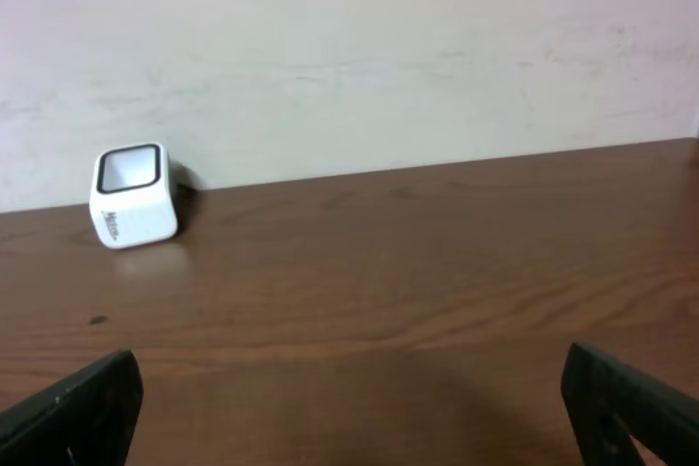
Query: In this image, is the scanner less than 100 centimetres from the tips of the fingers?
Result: yes
